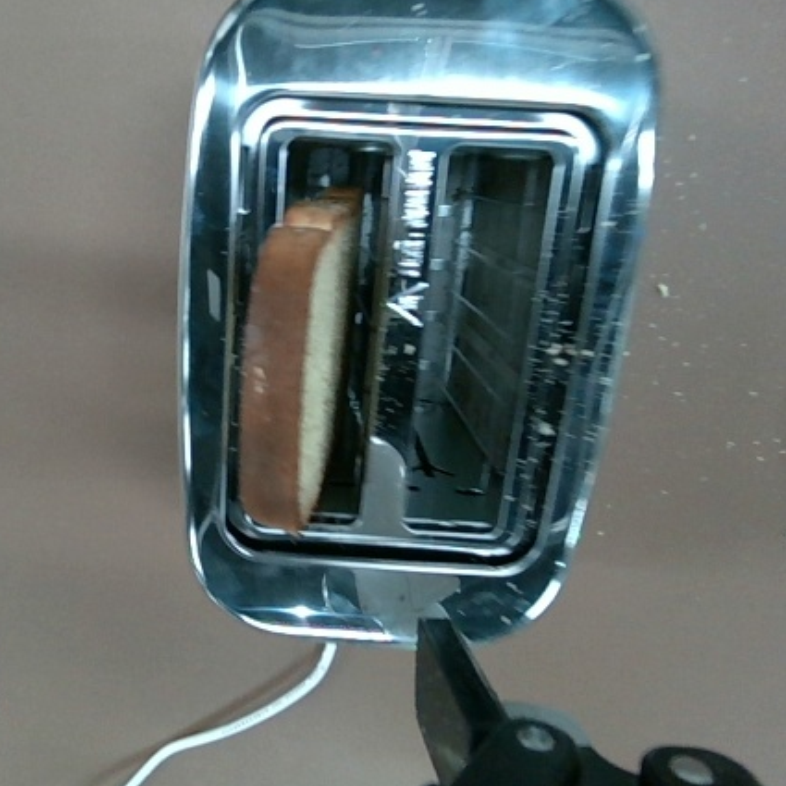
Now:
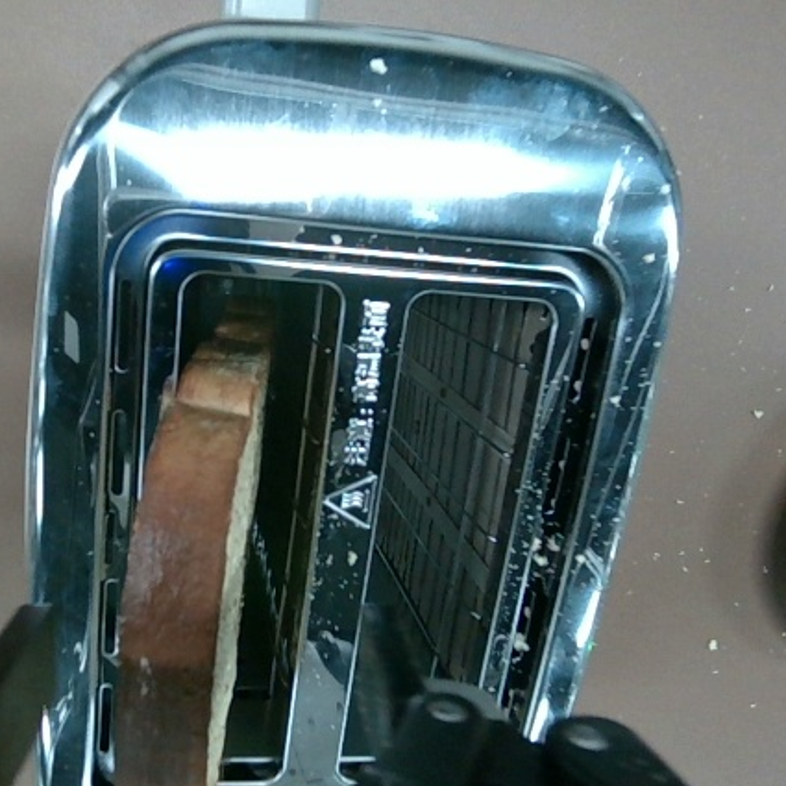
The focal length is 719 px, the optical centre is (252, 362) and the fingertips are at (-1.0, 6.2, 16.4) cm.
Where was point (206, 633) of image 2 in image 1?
[298, 350]
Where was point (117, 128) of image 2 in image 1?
[238, 41]
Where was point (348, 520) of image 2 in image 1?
[406, 320]
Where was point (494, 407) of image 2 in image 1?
[524, 250]
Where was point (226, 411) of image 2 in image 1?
[315, 227]
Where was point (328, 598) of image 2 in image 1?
[392, 380]
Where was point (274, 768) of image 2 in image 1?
[354, 519]
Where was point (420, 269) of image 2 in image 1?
[455, 129]
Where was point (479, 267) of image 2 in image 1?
[500, 127]
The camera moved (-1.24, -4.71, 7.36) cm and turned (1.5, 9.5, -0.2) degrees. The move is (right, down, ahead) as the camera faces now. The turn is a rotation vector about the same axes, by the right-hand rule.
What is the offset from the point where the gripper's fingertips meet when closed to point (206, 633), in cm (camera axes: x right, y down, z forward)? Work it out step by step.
Same point in image 1: (298, 350)
Lens distortion: small
With the camera's turn undone = (298, 350) rotated by (-1.5, -9.5, 0.2) degrees = (178, 369)
Parallax in y = 369 - 633 = -264 px
Pixels from centre = 369 - 362 = 7 px
Depth = (focal length * move down - pixels from centre * move ahead) / parallax = (719 * (-4.71) - 7 * 7.36) / (-264) = (-3386.49 - 51.52) / (-264) = -3438.01 / (-264) = 13.0 cm
Right of the camera = (x - centre x) * depth / focal length = (206 - 252) * 13.0 / 719 = -0.8 cm
Down from the camera = (y - centre y) * depth / focal length = (633 - 362) * 13.0 / 719 = 4.9 cm
From the fingertips = (right, down, depth) - fingertips = (-0.8, 4.9, 13.0) - (-1.0, 6.2, 16.4) = (0.2, -1.3, -3.4) cm
Would the fingertips close on that exact spot? maybe
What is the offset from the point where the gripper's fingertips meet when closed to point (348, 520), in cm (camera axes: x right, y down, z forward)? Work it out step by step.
Same point in image 1: (406, 320)
Lens distortion: small
With the camera's turn undone = (406, 320) rotated by (-1.5, -9.5, 0.2) degrees = (285, 340)
Parallax in y = 340 - 520 = -180 px
Pixels from centre = 340 - 362 = -22 px
Depth = (focal length * move down - pixels from centre * move ahead) / parallax = (719 * (-4.71) - (-22) * 7.36) / (-180) = (-3386.49 - (-161.92)) / (-180) = -3224.57 / (-180) = 17.9 cm
Right of the camera = (x - centre x) * depth / focal length = (348 - 252) * 17.9 / 719 = 2.4 cm
Down from the camera = (y - centre y) * depth / focal length = (520 - 362) * 17.9 / 719 = 3.9 cm
From the fingertips = (right, down, depth) - fingertips = (2.4, 3.9, 17.9) - (-1.0, 6.2, 16.4) = (3.4, -2.3, 1.5) cm
Would the fingertips close on that exact spot? no
